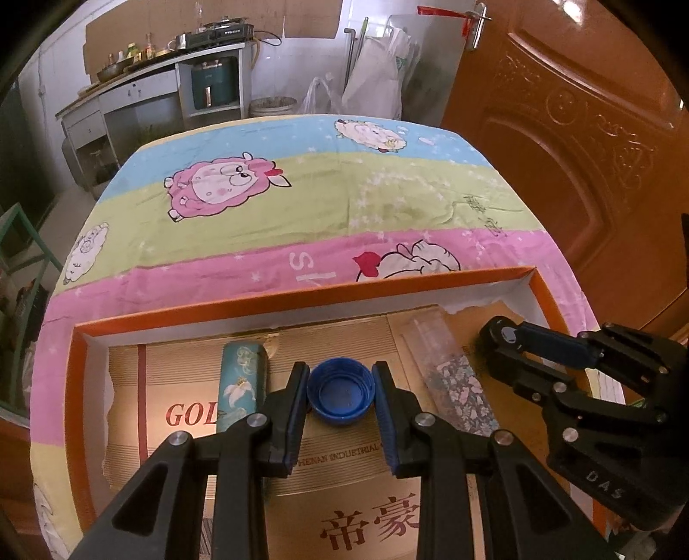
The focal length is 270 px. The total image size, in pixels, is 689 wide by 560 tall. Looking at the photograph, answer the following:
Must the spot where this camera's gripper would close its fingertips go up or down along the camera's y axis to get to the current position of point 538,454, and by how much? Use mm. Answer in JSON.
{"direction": "down", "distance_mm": 60}

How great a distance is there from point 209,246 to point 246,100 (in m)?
1.47

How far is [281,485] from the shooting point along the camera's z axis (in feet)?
0.32

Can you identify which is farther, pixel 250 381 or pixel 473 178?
pixel 473 178

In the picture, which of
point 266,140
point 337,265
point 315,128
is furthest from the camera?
point 315,128

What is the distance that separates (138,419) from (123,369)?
1.29 inches

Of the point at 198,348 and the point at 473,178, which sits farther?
the point at 473,178

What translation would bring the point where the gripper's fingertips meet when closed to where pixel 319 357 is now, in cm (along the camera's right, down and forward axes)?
(-1.1, -0.6, 0.4)

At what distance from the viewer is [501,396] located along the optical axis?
13.0 centimetres

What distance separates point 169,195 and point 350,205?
6.84 inches

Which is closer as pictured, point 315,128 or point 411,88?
point 315,128

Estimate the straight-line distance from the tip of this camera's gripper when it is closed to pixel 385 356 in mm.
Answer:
25

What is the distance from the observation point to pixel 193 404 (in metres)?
0.11

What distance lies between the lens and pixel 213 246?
170 millimetres

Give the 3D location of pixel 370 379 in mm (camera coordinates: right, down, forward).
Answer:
(13, 35, 116)

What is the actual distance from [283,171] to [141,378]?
0.21m

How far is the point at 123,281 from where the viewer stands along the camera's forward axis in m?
0.15

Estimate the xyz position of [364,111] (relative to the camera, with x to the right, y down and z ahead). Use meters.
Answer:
(0.103, -0.874, 0.990)

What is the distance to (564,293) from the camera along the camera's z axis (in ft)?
0.63

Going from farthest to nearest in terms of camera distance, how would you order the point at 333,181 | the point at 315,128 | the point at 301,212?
the point at 315,128
the point at 333,181
the point at 301,212

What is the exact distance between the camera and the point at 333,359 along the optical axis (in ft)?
0.40

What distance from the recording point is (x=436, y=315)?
0.14 m

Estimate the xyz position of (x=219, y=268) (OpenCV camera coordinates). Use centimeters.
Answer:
(-8.1, -2.2, 16.0)

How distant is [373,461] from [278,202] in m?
0.19

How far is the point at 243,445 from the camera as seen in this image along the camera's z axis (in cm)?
6.6

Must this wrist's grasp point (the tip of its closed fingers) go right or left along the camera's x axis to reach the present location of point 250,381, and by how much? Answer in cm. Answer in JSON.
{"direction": "left", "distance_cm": 4.2}

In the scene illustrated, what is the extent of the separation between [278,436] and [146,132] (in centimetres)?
187.8
